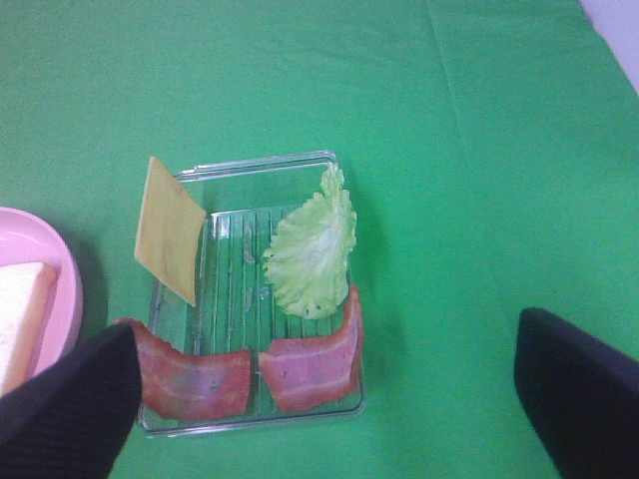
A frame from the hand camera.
How far does the spot at (27, 120) lie from the point of view of this shot?
[a] 51.2 cm [b] 35.2 cm
-> [a] 51.2 cm
which one is more distant the spot at (262, 455) or the spot at (571, 30)
[a] the spot at (571, 30) [b] the spot at (262, 455)
-> [a] the spot at (571, 30)
Is the spot at (131, 343) nearer the camera than the spot at (48, 277), or is it the reverse?
[a] the spot at (131, 343) [b] the spot at (48, 277)
-> [a] the spot at (131, 343)
I want to know how far the spot at (166, 57) is from the camera.
[a] 25.4 cm [b] 54.7 cm
-> [b] 54.7 cm
If I'm looking through this camera, how far away is the spot at (449, 140)?
[a] 30.6 cm [b] 20.8 cm [c] 45.0 cm [d] 14.2 cm
-> [c] 45.0 cm
Can you measure the spot at (262, 455) to the spot at (449, 140)?
[a] 19.9 cm [b] 29.9 cm
-> [b] 29.9 cm
What's the 3D distance the spot at (48, 277) to the spot at (27, 120)?
[a] 21.0 cm [b] 10.3 cm
-> [a] 21.0 cm
